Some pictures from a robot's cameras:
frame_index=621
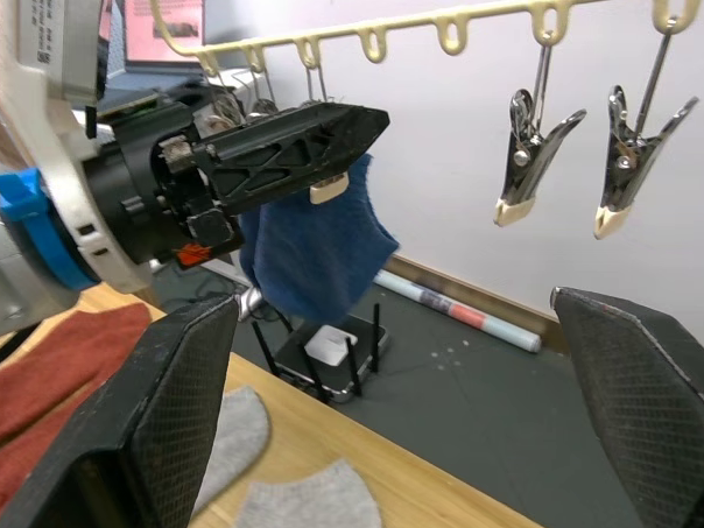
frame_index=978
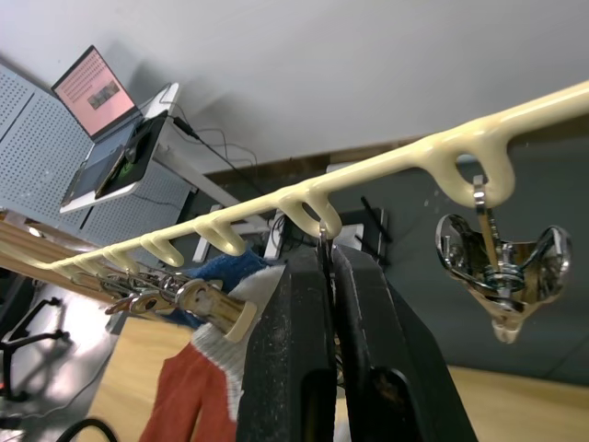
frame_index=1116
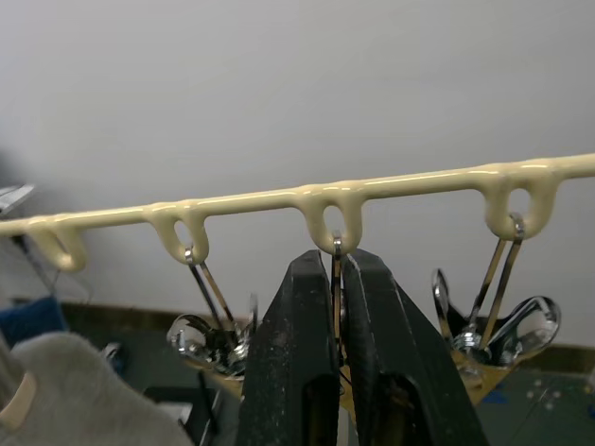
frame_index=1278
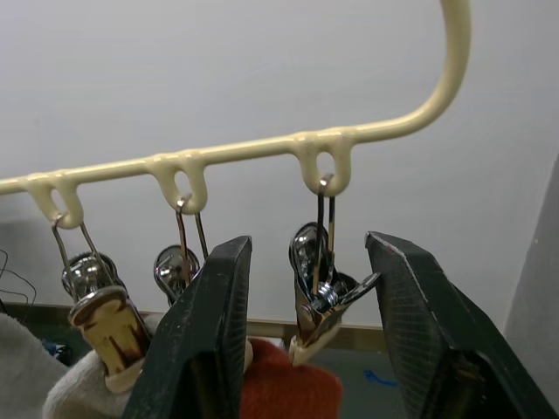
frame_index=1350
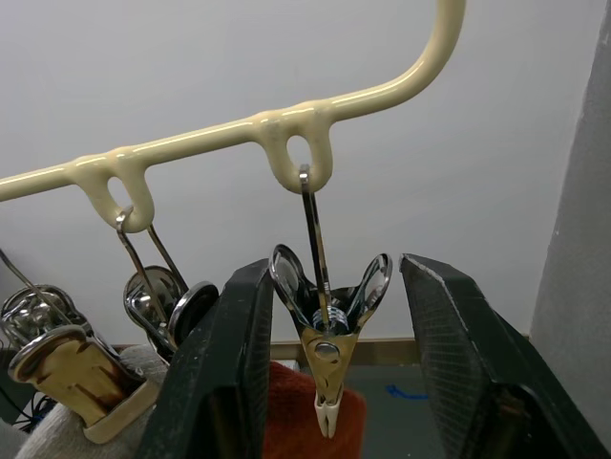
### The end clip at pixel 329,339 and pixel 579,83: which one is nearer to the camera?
Between the end clip at pixel 329,339 and pixel 579,83, the one closer to the camera is the end clip at pixel 329,339.

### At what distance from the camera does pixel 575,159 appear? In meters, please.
From the look of it, pixel 575,159 is 0.716 m from the camera.

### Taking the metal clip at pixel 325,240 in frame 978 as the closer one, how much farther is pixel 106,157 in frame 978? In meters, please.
Compared with the metal clip at pixel 325,240 in frame 978, pixel 106,157 in frame 978 is farther from the lens by 1.016 m.

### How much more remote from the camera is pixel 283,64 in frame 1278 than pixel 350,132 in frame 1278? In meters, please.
How much farther pixel 283,64 in frame 1278 is than pixel 350,132 in frame 1278 from the camera: 0.617 m.

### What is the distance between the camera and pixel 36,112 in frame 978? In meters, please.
Pixel 36,112 in frame 978 lies at roughly 1.354 m from the camera.

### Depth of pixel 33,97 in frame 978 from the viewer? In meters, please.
Pixel 33,97 in frame 978 appears at a camera distance of 1.350 m.

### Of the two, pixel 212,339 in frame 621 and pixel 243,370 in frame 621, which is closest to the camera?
Weighing pixel 212,339 in frame 621 against pixel 243,370 in frame 621 for camera distance, the nearer is pixel 212,339 in frame 621.

